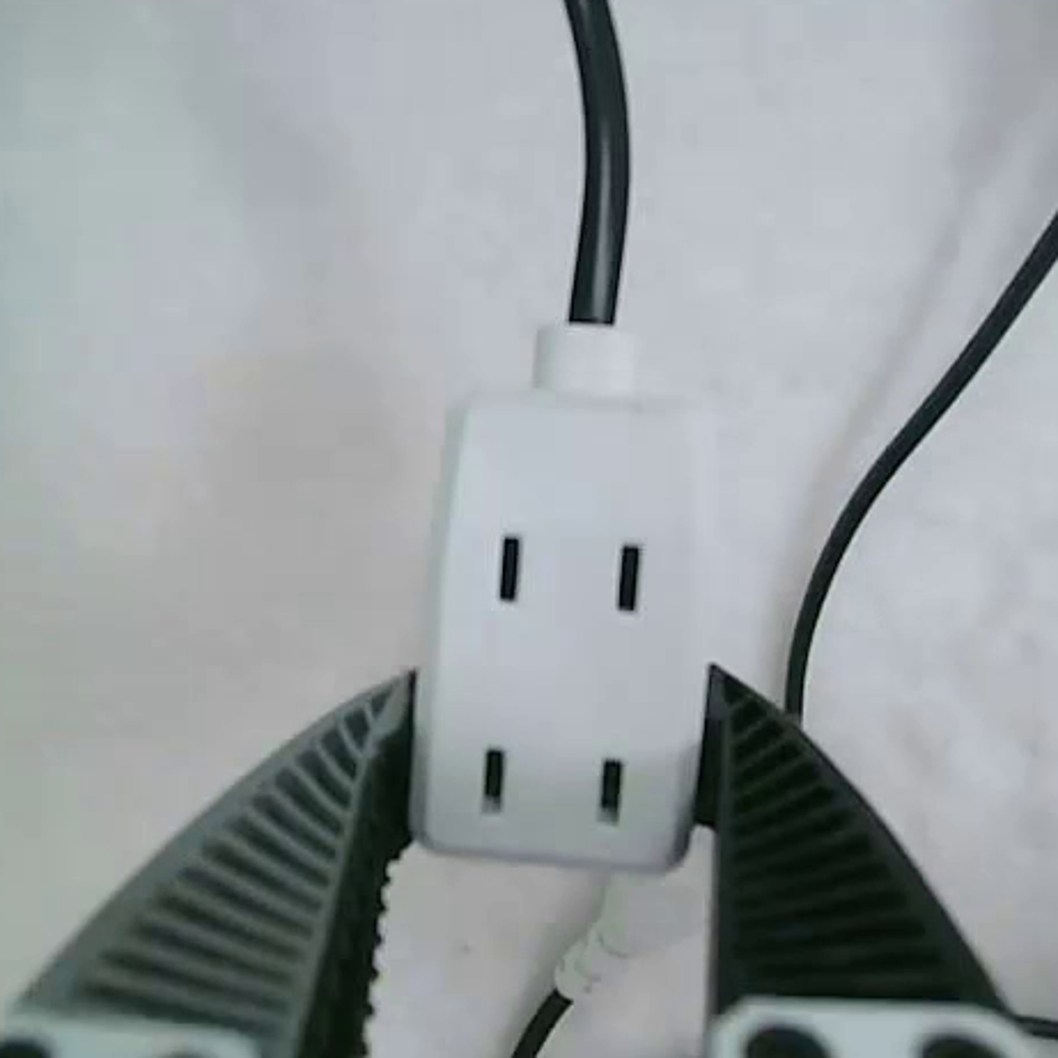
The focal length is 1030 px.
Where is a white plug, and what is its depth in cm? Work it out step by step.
Pixel: (561, 685)
Endpoints: (545, 859), (598, 327)
Size in pixels = √((598 − 545)² + (859 − 327)²) = 535 px
Actual size ≈ 5.9 cm
Depth = focal length × actual size / size in pixels = 1030 × 5.9 / 535 = 11.4 cm
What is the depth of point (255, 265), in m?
0.199
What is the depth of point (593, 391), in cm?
11.7
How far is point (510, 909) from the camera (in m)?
0.198
